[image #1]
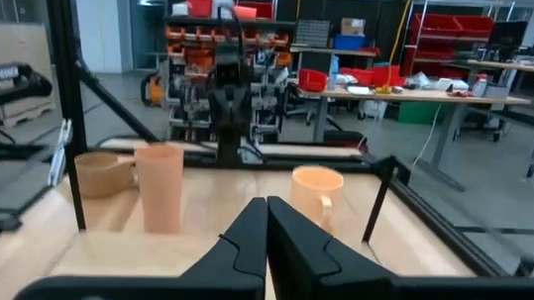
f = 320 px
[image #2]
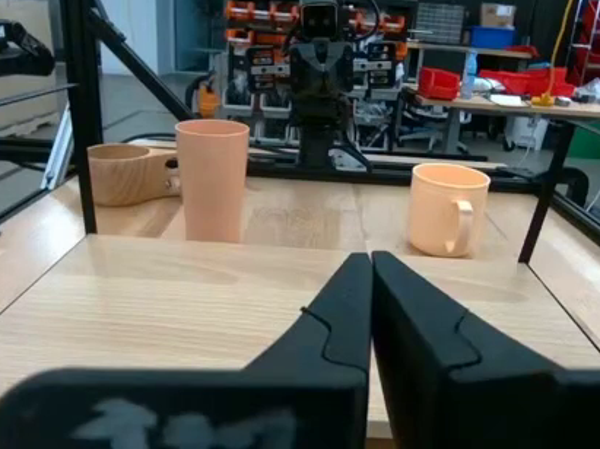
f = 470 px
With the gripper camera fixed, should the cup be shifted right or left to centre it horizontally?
left
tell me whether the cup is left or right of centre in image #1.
left
